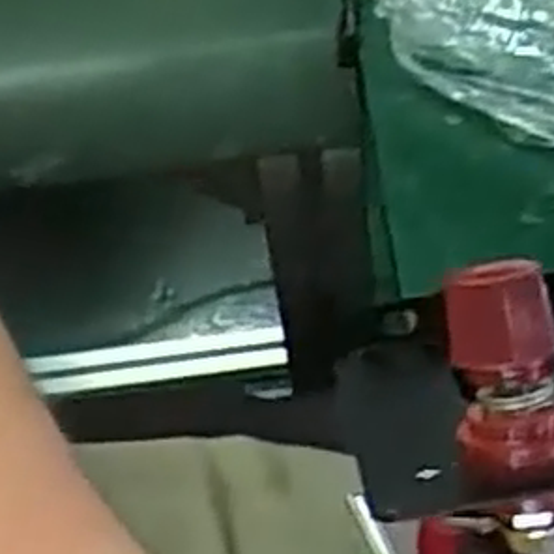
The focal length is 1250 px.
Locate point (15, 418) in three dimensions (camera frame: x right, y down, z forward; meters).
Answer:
(-0.050, 0.027, 0.238)

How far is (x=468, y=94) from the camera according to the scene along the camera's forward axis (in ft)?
1.20

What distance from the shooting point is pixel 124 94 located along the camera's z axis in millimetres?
398

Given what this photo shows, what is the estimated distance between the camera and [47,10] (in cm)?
41.5

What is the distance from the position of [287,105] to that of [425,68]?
0.04 m

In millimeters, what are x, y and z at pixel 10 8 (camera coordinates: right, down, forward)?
(-89, -90, 416)

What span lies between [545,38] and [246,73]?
0.09 metres

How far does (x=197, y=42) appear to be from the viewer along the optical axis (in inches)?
15.70

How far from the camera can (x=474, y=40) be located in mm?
371

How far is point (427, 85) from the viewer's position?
372 mm

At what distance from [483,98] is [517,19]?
0.087 feet

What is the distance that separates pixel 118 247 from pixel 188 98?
0.10 m

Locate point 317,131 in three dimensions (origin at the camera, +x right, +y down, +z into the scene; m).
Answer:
(0.012, -0.045, 0.386)

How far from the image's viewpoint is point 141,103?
1.306 ft

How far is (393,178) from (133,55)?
0.10 meters

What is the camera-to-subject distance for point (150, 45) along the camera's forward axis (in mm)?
402

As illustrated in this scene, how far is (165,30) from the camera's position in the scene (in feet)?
1.32

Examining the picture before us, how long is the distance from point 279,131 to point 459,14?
66mm
